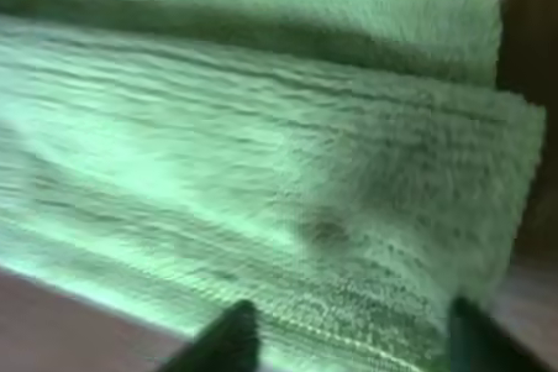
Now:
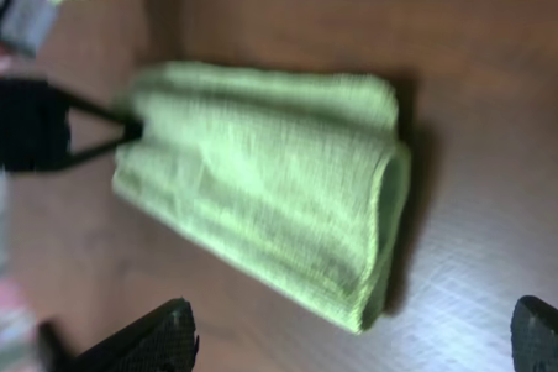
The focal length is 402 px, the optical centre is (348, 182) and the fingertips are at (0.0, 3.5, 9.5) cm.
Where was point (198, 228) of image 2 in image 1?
[40, 263]
